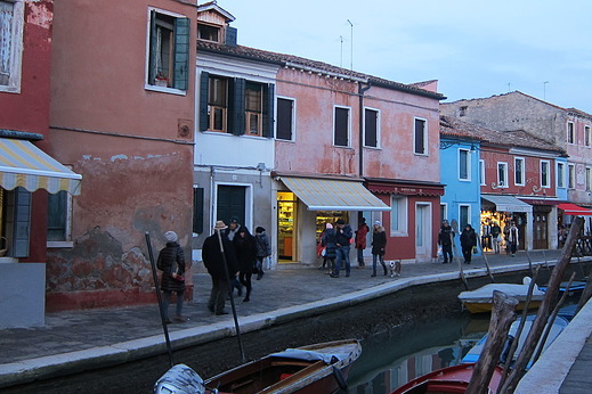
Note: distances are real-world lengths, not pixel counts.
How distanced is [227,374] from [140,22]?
736cm

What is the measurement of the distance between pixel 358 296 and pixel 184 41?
21.7 ft

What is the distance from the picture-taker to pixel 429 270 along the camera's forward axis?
22902 mm

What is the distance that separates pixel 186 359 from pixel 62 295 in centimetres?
325

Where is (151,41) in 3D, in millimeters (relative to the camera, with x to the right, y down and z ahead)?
(-2820, -3043, 13831)

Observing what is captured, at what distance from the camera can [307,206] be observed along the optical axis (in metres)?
21.5

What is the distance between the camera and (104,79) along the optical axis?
519 inches

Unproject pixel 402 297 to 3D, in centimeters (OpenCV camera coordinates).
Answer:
(272, 258, 1804)

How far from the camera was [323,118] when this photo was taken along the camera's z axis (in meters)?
23.2

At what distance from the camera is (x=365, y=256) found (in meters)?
24.4

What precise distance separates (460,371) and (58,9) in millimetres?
9163

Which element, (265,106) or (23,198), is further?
(265,106)

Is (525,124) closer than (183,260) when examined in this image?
No

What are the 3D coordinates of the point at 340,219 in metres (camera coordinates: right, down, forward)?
(1.50, 0.74, 23.72)

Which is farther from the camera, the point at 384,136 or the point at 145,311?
the point at 384,136

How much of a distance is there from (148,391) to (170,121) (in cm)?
598

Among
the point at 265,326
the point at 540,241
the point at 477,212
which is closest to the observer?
the point at 265,326

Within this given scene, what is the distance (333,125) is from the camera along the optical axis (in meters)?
23.6

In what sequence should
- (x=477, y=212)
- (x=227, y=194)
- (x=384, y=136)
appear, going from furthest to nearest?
1. (x=477, y=212)
2. (x=384, y=136)
3. (x=227, y=194)

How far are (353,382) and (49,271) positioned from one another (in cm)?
558

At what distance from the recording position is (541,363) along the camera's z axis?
22.3 ft

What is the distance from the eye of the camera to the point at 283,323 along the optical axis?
12676 mm

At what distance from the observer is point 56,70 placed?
12.6 m
